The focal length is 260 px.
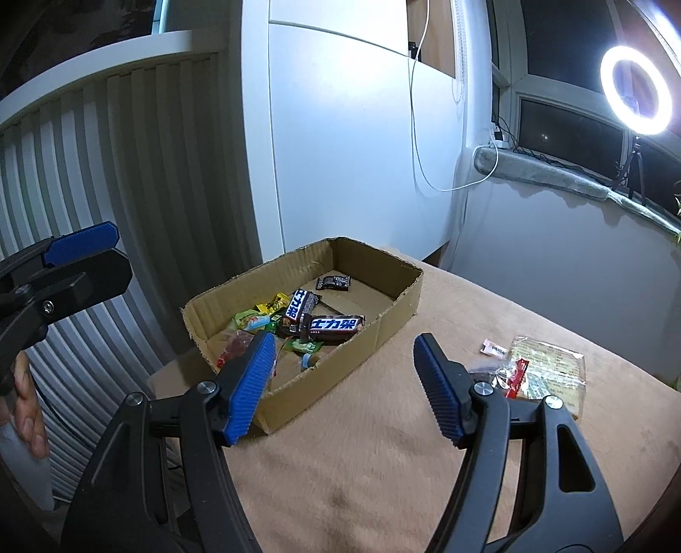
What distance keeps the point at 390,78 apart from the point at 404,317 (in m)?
0.410

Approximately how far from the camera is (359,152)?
1.314 feet

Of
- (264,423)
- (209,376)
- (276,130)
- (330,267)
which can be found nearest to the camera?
(264,423)

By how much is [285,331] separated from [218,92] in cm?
32.8

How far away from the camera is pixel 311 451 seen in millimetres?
186

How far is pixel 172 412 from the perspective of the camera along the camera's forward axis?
6.0 cm

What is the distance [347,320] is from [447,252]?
673mm

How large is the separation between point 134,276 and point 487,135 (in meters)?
1.120

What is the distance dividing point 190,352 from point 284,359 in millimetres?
132

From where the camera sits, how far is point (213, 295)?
0.955ft

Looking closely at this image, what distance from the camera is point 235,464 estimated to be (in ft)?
0.551

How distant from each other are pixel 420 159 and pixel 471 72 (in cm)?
41.6

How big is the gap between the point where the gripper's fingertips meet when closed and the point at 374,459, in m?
0.138

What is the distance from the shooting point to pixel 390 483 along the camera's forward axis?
0.517ft

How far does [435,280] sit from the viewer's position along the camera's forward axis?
405 mm

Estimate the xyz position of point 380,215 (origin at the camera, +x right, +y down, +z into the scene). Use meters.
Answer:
(0.077, -0.106, 0.508)

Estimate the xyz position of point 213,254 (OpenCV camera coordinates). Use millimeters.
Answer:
(-222, -26, 418)

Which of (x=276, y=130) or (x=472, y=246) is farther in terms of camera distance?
(x=472, y=246)

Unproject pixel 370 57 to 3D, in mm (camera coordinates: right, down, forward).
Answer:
(47, -349, 327)

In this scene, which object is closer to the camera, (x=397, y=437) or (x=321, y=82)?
(x=397, y=437)

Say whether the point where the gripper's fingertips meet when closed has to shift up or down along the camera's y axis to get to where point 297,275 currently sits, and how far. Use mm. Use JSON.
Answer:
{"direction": "up", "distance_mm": 27}

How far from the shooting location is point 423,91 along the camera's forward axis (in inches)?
17.76

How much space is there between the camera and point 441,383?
8.1 cm

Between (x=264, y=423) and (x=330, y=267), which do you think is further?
(x=330, y=267)

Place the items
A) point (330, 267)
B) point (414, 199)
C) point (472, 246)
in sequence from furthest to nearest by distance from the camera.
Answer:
point (472, 246) → point (414, 199) → point (330, 267)

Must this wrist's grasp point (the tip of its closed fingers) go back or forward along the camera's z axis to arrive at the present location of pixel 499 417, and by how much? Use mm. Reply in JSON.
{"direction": "back", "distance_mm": 71}

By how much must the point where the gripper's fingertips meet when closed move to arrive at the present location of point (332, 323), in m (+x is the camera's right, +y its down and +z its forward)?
(-0.012, 0.026, 0.167)
